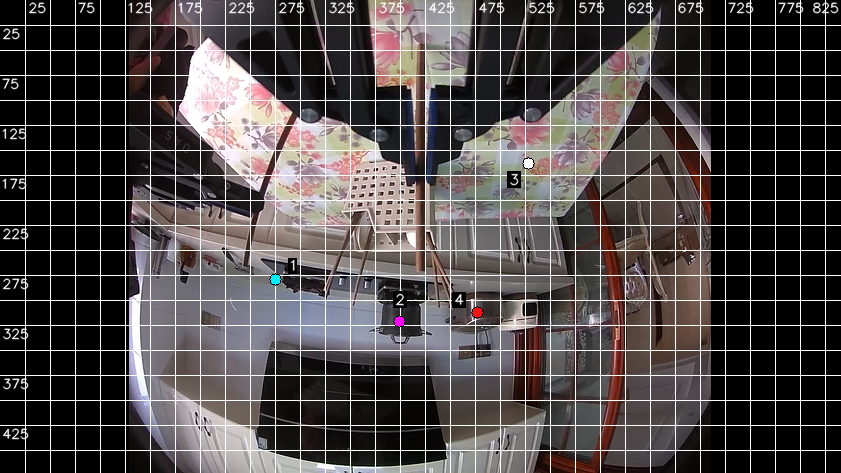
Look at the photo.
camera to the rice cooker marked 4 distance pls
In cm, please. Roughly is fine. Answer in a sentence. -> The rice cooker marked 4 appears at a camera distance of 107 cm.
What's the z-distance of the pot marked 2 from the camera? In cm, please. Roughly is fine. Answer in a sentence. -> The pot marked 2 appears at a camera distance of 94 cm.
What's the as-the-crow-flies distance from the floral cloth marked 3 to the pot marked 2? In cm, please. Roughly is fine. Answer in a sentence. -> Taking depth into account, the floral cloth marked 3 and the pot marked 2 are 83 cm apart.
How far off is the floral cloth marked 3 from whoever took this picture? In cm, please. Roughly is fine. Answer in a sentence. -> Relative to the camera, the floral cloth marked 3 sits at a depth of 37 cm.
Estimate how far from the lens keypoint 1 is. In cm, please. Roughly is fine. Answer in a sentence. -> The camera sees keypoint 1 at a depth of 109 cm.
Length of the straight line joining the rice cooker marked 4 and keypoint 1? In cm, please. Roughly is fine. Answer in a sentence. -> Going straight from the rice cooker marked 4 to keypoint 1 covers 114 cm.
